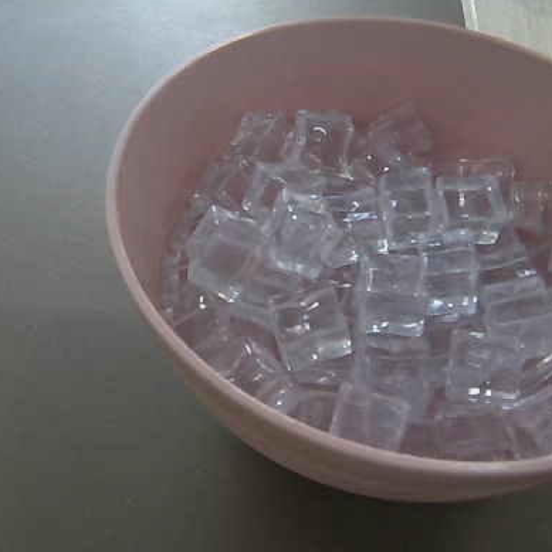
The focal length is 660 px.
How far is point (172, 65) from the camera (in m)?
0.411
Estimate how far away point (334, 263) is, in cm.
24.4
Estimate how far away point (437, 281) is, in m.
0.244
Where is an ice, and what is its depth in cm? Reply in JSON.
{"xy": [310, 321], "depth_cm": 23.1}
